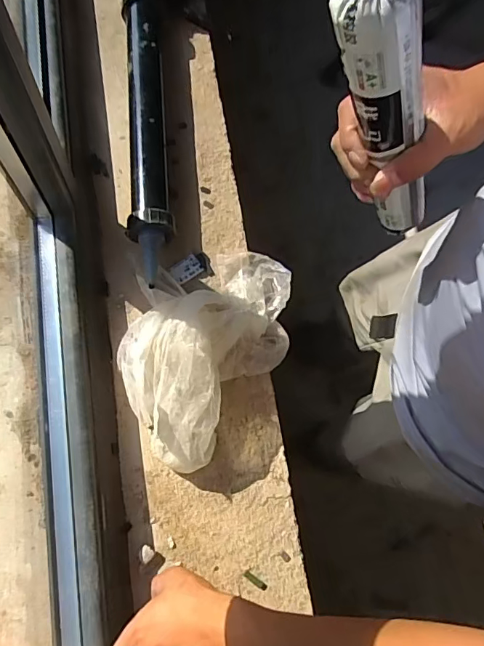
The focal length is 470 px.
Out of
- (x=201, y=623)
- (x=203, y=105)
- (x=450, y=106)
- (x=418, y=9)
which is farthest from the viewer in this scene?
(x=203, y=105)

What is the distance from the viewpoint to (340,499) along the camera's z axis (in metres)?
1.250

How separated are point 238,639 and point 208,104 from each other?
673 millimetres

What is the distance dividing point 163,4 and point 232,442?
0.637 metres

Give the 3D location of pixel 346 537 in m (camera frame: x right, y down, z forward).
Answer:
(0.275, 0.577, 1.259)

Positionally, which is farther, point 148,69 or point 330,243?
point 330,243

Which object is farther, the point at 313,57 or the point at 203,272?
the point at 313,57

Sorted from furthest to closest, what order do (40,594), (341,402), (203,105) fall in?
(341,402), (203,105), (40,594)

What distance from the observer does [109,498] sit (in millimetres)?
536

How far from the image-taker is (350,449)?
63.1cm

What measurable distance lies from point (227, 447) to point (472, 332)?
0.323 meters

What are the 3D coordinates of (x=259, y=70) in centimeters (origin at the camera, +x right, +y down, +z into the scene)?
(4.7, -75.1, 144.0)

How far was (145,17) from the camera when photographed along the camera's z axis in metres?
0.673

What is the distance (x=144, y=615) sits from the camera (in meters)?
0.418

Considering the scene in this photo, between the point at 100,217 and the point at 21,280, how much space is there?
13.5cm

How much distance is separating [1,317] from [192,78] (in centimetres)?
45.6

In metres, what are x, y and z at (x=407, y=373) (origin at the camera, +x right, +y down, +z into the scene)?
(0.180, 0.057, 0.532)

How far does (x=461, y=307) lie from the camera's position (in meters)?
0.371

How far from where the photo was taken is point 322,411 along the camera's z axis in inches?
51.26

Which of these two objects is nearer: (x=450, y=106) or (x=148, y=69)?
(x=450, y=106)

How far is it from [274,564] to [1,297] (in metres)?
0.478

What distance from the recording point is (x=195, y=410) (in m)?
0.531
